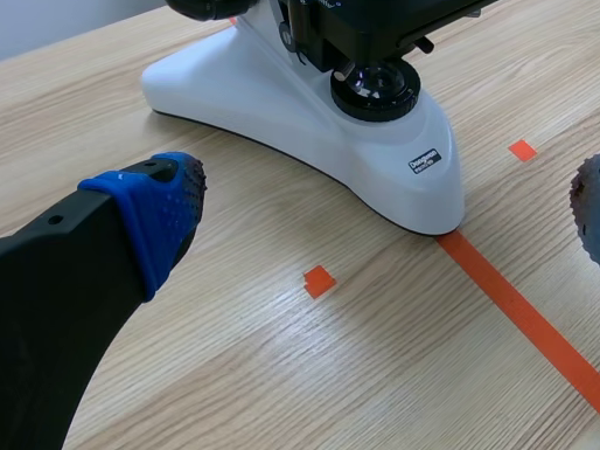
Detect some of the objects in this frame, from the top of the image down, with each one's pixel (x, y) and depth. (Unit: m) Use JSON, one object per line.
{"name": "small orange tape square", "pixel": [522, 150], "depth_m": 0.405}
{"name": "small orange tape square", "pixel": [318, 281], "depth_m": 0.325}

